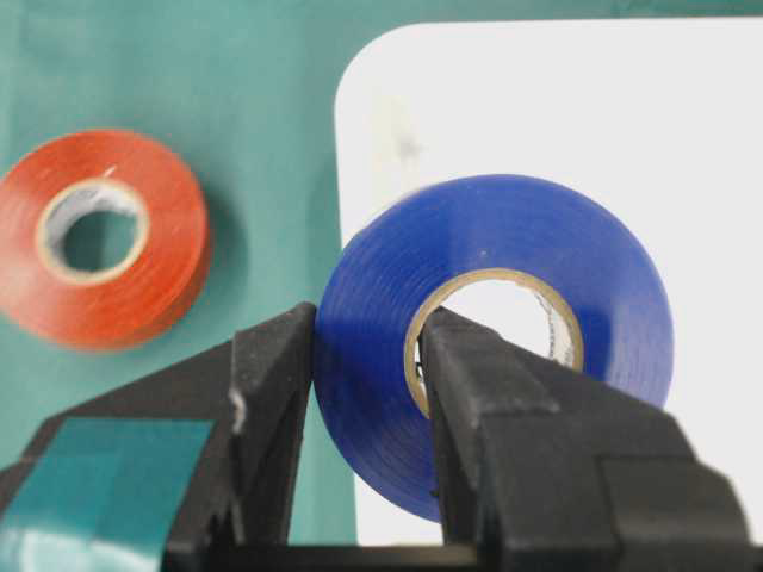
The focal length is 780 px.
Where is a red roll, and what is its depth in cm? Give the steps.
Position in the image: (112, 309)
Opposite edges: (105, 130), (105, 349)
Apparent span = 349 - 130 = 219 px
True span ≈ 7.8 cm
Depth = focal length × true span / apparent span = 780 × 7.8 / 219 = 27.8 cm
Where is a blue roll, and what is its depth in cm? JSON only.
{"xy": [531, 227], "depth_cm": 14.7}
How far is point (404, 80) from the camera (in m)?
0.274
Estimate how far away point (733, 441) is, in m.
0.272
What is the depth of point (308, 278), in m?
0.282
